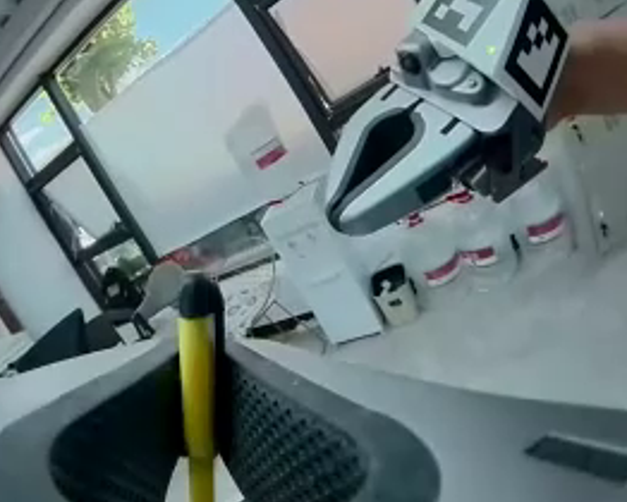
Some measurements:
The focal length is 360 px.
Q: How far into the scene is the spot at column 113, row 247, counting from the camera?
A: The estimated depth of the spot at column 113, row 247 from the camera is 338.0 cm.
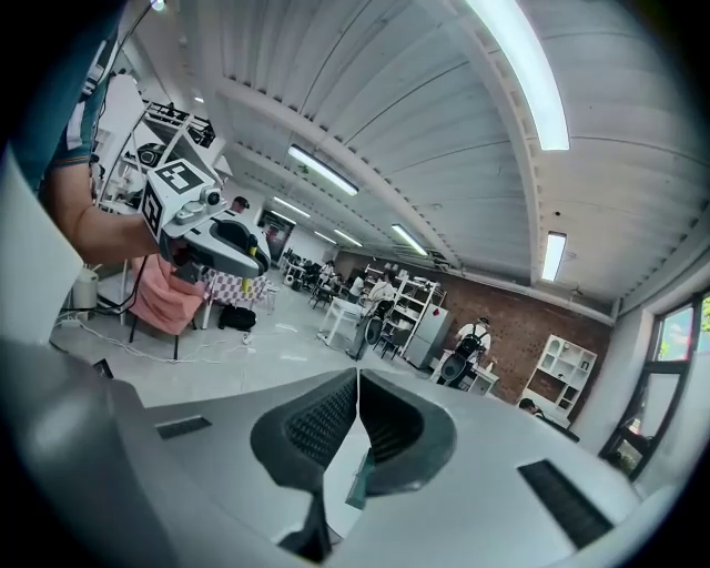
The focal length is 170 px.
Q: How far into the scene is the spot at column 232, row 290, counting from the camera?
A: The estimated depth of the spot at column 232, row 290 from the camera is 215.3 cm.
